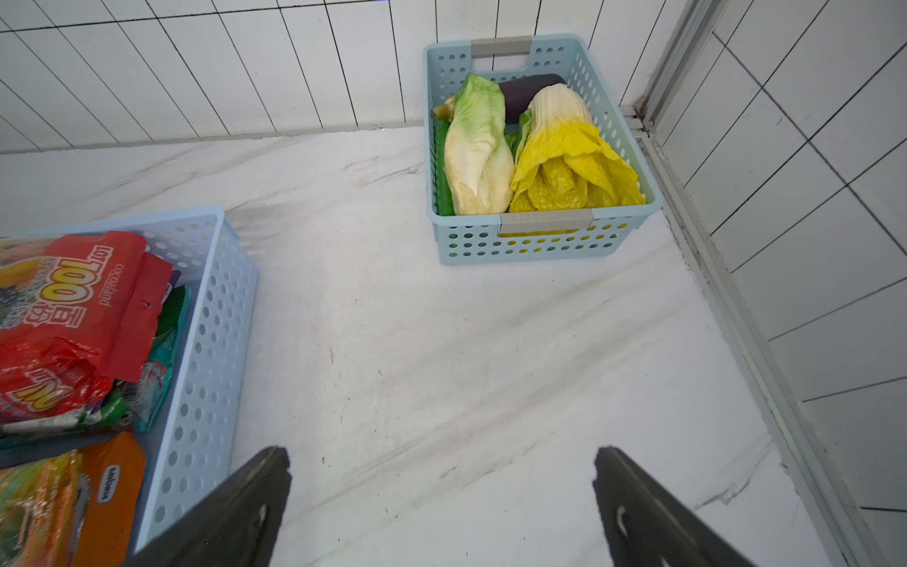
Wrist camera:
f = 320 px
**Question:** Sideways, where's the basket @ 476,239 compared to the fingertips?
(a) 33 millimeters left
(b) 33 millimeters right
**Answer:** (b)

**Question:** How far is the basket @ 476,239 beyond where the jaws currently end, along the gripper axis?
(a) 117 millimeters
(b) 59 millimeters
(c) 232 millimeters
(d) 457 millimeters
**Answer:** (c)

